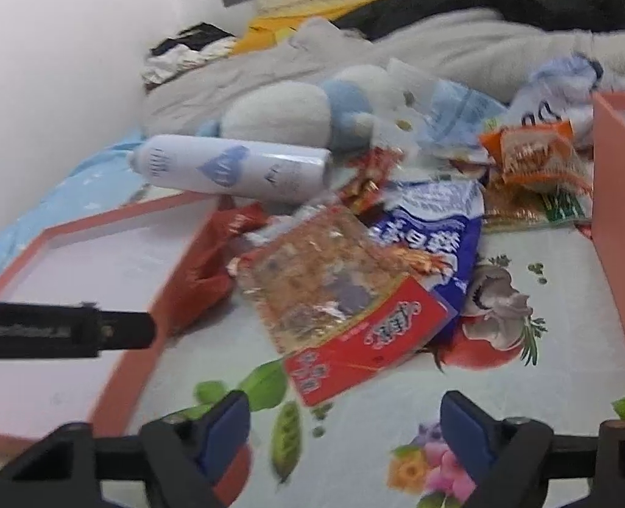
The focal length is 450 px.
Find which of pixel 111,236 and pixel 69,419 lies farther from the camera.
That would be pixel 111,236.
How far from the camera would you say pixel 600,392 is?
About 19.9 cm.
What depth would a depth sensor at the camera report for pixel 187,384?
29.6 cm or so.
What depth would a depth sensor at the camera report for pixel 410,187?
It's roughly 38.0 cm from the lens.
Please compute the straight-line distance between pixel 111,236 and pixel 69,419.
roughly 30.5 cm
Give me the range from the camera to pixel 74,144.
Roughly 154.8 cm from the viewpoint.
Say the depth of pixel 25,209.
Roughly 135.1 cm from the viewpoint.
